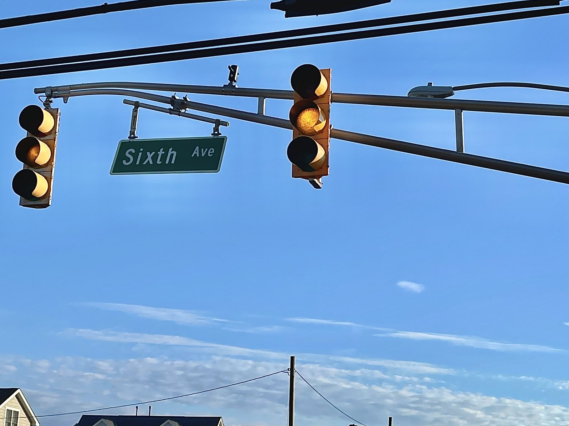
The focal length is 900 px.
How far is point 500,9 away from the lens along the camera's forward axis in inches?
319

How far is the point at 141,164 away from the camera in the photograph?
34.8ft

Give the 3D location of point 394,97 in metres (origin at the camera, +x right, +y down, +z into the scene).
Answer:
(1.15, -1.21, 9.53)

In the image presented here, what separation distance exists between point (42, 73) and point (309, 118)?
9.25 ft

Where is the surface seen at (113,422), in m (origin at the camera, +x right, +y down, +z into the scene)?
(-11.53, 14.17, 60.51)

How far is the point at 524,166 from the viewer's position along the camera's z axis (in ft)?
31.0

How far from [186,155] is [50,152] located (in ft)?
5.13

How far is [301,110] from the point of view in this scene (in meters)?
8.71

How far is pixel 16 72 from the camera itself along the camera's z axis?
9228mm

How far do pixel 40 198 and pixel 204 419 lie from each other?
52754 mm

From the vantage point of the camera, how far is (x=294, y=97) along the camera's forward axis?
29.8 feet

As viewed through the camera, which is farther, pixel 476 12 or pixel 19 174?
pixel 19 174

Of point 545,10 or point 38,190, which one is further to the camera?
point 38,190

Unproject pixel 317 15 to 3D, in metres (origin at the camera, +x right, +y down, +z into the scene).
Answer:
(0.31, -1.89, 8.62)

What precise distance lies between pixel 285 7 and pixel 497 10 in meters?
1.95

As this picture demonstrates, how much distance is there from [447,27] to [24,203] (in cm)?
487

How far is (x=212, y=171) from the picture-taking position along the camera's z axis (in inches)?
406

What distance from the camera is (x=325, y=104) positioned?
8819mm

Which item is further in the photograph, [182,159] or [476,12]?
[182,159]

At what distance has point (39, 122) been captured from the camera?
390 inches

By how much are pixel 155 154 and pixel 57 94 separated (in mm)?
1627
